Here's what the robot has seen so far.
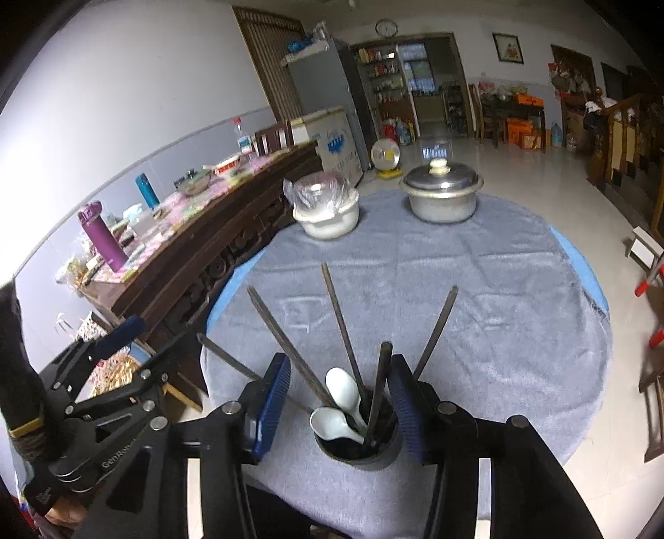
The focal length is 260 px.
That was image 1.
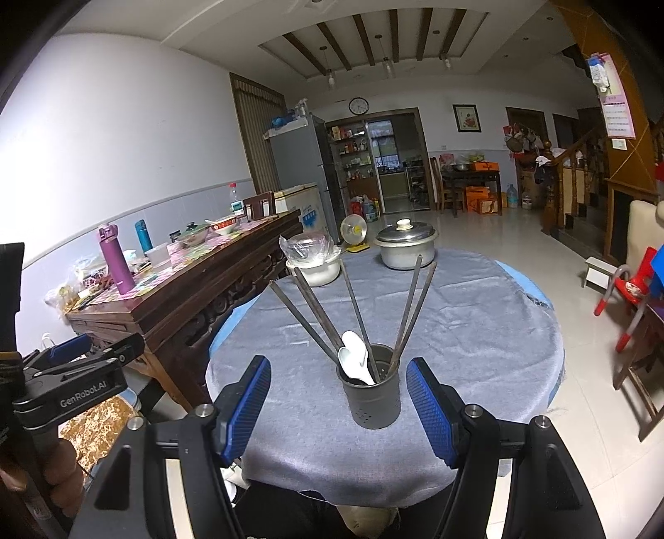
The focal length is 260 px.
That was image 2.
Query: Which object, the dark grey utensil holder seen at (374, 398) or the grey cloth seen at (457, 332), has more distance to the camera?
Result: grey cloth
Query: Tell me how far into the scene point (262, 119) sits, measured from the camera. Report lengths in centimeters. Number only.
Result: 272
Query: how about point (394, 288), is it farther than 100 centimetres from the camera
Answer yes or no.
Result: no
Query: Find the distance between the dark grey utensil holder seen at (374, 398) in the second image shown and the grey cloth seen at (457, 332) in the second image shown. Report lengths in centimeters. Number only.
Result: 27
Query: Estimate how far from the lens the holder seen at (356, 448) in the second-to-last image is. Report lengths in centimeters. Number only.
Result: 22
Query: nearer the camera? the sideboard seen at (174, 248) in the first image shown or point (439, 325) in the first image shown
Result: point (439, 325) in the first image shown
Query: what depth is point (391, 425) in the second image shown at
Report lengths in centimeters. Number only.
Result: 32
